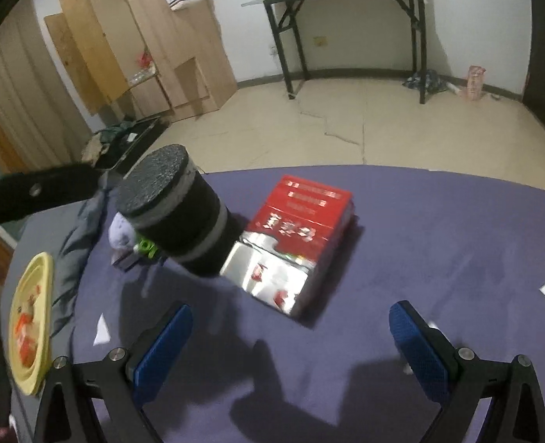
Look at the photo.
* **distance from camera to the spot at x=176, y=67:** 1.23 meters
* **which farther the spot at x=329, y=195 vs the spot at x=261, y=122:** the spot at x=261, y=122
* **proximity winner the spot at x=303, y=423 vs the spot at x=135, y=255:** the spot at x=303, y=423
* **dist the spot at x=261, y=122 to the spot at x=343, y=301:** 1.39 meters
